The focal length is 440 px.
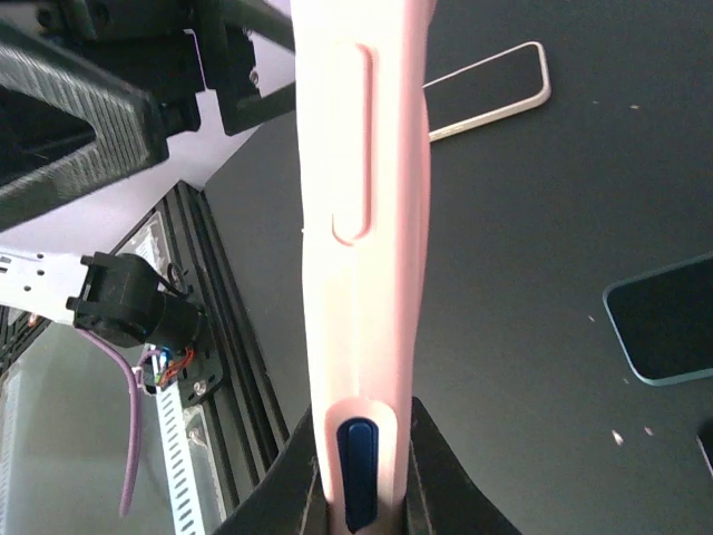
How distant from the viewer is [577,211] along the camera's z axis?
1.135 feet

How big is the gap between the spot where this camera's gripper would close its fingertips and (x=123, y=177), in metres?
0.09

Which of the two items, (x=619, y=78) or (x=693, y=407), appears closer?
(x=693, y=407)

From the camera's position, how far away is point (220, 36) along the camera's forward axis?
186mm

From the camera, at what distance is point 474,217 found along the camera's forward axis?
15.65 inches

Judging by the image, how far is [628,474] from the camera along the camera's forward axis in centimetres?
26.4

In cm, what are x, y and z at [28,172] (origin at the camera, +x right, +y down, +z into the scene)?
(-9.9, -3.0, 13.2)

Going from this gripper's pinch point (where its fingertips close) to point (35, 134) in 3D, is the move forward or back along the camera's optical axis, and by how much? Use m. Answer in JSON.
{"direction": "forward", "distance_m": 0.049}

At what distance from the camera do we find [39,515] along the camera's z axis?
1.935ft

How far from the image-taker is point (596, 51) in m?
0.40

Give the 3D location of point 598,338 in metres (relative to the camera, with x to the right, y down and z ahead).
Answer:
(0.172, 0.048, 0.302)

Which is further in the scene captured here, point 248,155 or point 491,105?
point 248,155

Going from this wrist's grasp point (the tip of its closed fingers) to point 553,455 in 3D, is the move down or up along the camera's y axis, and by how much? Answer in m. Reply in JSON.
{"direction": "down", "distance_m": 0.091}

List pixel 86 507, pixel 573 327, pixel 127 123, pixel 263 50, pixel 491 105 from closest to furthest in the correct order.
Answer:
1. pixel 127 123
2. pixel 573 327
3. pixel 491 105
4. pixel 86 507
5. pixel 263 50

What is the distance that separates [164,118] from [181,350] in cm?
38.4

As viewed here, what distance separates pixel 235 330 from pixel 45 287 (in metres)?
0.20

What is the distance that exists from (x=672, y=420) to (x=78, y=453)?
68.3 cm

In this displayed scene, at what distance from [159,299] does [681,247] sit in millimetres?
484

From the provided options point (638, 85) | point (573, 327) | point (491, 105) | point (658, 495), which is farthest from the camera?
point (491, 105)

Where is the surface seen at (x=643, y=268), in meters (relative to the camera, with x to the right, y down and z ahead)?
(0.205, -0.001, 0.303)

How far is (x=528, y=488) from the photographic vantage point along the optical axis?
290mm

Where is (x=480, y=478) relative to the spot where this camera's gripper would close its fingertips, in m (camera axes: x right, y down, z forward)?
(0.089, 0.116, 0.213)

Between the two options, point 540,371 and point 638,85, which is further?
point 638,85

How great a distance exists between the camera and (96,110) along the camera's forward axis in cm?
10.3

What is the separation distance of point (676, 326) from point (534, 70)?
0.27 meters

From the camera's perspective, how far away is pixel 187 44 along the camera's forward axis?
194mm

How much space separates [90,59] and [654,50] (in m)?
0.42
